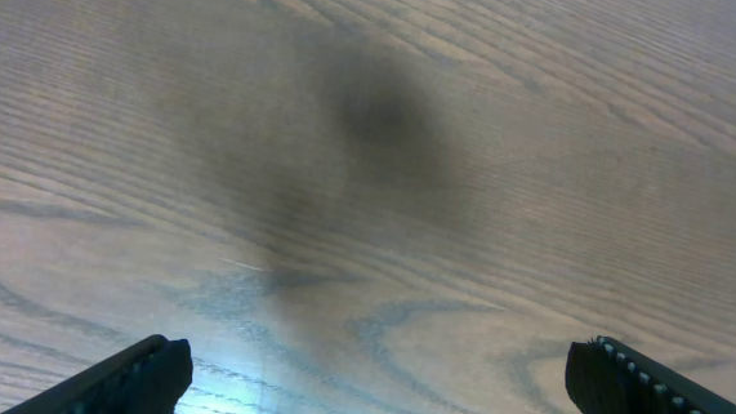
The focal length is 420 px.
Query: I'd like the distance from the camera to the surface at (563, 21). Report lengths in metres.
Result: 0.363 meters
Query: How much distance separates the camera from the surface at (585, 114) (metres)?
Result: 0.345 meters
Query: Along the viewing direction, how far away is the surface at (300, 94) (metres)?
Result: 0.308 meters
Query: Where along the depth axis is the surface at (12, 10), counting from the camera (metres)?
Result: 0.288 meters
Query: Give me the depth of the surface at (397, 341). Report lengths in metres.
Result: 0.281 meters
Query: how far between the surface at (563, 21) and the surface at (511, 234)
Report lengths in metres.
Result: 0.202 meters
